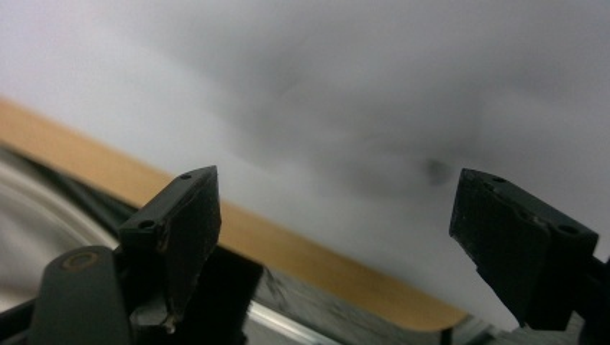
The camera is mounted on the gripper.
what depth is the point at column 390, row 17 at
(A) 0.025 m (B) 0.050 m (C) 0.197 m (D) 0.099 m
D
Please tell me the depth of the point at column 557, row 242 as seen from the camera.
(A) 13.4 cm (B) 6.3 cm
B
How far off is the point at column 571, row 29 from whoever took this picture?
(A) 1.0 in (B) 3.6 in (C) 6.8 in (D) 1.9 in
B
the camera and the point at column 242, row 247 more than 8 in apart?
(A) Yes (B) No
B
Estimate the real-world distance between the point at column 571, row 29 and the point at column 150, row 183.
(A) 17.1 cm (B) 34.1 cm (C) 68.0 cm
A
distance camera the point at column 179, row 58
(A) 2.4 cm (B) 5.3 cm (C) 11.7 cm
C
